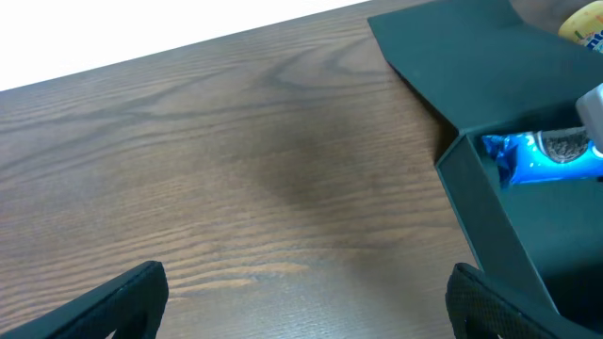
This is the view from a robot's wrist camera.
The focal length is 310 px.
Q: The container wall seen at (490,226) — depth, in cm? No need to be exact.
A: 28 cm
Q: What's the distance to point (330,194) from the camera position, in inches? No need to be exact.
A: 14 in
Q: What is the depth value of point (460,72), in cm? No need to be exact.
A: 35 cm
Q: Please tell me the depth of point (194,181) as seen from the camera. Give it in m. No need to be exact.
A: 0.38 m
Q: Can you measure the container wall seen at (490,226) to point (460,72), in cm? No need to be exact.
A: 18 cm
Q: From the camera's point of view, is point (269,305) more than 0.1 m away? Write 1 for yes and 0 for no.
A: 1
